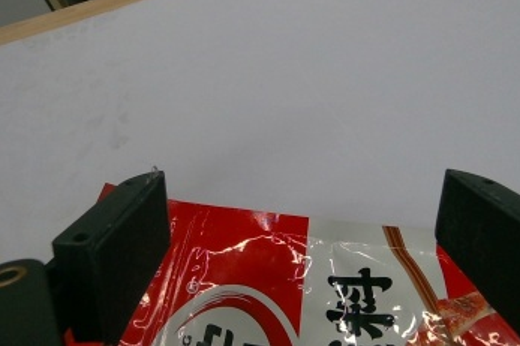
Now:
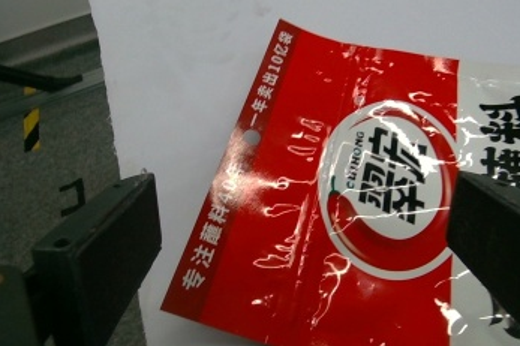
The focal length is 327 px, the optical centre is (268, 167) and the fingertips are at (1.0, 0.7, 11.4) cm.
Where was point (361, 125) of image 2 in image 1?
[191, 323]
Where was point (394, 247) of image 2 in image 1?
out of view
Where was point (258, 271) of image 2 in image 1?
out of view
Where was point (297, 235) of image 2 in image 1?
out of view
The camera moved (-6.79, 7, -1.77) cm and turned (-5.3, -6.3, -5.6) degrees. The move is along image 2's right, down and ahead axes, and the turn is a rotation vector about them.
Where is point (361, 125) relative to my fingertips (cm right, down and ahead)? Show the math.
Same point in image 1: (191, 323)
Lens distortion: small
With the camera's turn undone = (191, 323) rotated by (5.3, 6.3, 5.6) degrees = (218, 279)
Shift in y = 279 − 125 = 154 px
Pixels from centre = 279 − 167 = 112 px
Depth = (focal length × move down − pixels from centre × move ahead) / shift = (327 × 7 − 112 × (-1.77)) / 154 = (2289 − (-198.24)) / 154 = 2487.24 / 154 = 16.2 cm
Right of the camera = (x − centre x) × depth / focal length = (361 − 268) × 16.2 / 327 = 4.6 cm
Down from the camera = (y − centre y) × depth / focal length = (125 − 167) × 16.2 / 327 = -2.1 cm
From the fingertips = (right, down, depth) − fingertips = (4.6, -2.1, 16.2) − (1.0, 0.7, 11.4) = (3.6, -2.8, 4.8) cm
Between the fingers? no
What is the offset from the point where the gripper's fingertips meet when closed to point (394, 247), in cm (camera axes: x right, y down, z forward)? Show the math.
Same point in image 1: out of view, so can't triangulate
Depth by eye ≈ 13.2 cm
Right of the camera = (x − centre x) × depth / focal length = (394 − 268) × 13.2 / 327 = 5.1 cm
Down from the camera = (y − centre y) × depth / focal length = (247 − 167) × 13.2 / 327 = 3.2 cm
From the fingertips = (right, down, depth) − fingertips = (5.1, 3.2, 13.2) − (1.0, 0.7, 11.4) = (4.1, 2.5, 1.8) cm
Between the fingers? no
